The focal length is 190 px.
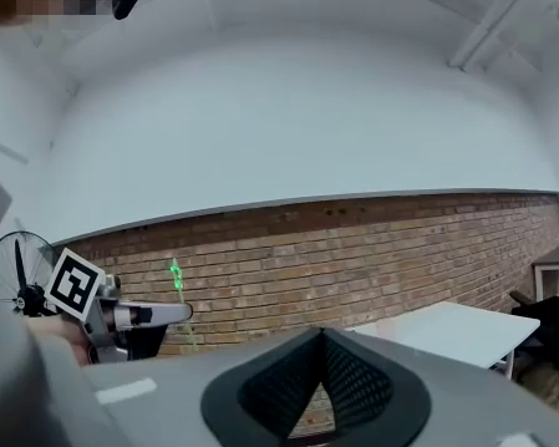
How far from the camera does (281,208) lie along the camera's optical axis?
3.301ft

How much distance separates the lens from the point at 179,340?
3.008 ft

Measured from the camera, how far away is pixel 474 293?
765mm

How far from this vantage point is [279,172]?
899 mm

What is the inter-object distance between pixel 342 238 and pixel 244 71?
1218 millimetres

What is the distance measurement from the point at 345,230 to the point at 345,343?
3.038 feet

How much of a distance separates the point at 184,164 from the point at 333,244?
0.876 meters

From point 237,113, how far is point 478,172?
1.571 meters

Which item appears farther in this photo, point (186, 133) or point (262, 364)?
point (186, 133)

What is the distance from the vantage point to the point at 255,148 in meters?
0.937

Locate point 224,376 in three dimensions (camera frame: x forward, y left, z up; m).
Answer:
(0.056, 0.022, -0.054)

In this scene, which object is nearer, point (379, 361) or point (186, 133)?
point (379, 361)

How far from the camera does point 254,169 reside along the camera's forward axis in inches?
35.94

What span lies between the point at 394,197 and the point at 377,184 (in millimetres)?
215

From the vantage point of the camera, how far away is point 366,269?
892 millimetres

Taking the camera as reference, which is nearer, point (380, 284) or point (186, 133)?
point (380, 284)

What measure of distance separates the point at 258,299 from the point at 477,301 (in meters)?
1.421

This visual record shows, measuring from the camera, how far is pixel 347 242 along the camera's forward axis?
3.063 feet

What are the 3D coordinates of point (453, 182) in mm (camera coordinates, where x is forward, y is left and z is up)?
(805, -1007, 271)

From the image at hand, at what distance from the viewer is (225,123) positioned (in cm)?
98.7

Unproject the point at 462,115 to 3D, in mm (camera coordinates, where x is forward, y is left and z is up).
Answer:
(907, -1328, 887)
